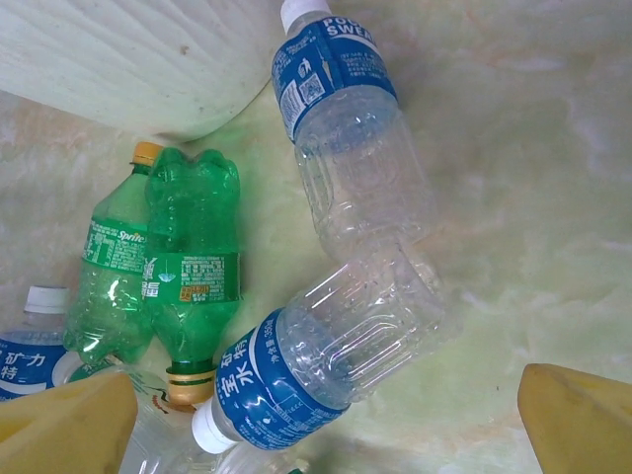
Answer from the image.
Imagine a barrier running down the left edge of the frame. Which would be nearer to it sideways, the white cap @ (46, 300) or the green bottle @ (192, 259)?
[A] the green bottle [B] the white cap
[B] the white cap

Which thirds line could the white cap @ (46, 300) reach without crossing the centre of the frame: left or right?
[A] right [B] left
[B] left

